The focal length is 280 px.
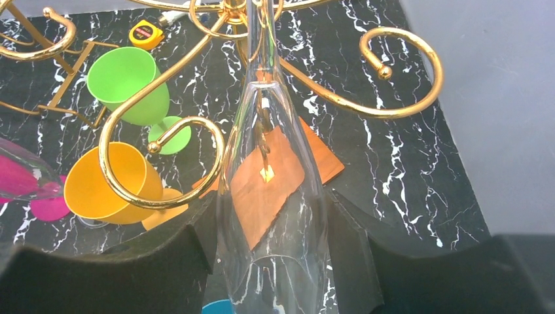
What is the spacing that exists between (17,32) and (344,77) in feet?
2.231

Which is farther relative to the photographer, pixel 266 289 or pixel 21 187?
pixel 21 187

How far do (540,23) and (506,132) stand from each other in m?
0.130

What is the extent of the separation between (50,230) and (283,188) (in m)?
0.487

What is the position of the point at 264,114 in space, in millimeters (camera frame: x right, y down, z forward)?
(-5, -17, 106)

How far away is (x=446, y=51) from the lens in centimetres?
48.7

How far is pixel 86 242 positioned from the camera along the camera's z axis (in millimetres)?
427

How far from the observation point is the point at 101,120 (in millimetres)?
507

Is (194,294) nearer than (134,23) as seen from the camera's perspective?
Yes

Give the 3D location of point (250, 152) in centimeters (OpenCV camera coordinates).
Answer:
(-1.1, -0.3, 11.2)

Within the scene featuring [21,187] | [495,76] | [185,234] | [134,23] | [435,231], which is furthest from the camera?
[134,23]

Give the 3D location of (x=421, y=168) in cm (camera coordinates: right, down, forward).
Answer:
(24.0, 1.4, 47.3)

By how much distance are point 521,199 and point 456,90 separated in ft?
0.653

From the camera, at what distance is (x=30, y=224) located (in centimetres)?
43.8

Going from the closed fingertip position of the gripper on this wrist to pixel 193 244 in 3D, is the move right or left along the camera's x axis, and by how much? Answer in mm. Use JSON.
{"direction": "left", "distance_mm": 26}

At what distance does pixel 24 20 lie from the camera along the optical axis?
1.292 ft

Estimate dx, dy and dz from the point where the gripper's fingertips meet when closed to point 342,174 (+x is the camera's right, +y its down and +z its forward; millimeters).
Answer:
(108, 6, 319)

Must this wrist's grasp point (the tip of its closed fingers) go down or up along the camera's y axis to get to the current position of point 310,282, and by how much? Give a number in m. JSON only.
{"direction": "down", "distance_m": 0.035}

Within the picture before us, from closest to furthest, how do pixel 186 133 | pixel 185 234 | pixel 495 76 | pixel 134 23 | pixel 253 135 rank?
pixel 185 234 → pixel 253 135 → pixel 495 76 → pixel 186 133 → pixel 134 23

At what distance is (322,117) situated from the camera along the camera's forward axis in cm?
51.0

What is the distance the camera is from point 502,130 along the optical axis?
380mm

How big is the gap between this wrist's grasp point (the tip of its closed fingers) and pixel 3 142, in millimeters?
296

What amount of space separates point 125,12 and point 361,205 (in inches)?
24.64

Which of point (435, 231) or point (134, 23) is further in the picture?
point (134, 23)

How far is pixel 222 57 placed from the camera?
562 mm

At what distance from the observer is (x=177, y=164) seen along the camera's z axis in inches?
18.72

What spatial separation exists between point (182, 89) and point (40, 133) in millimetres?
258
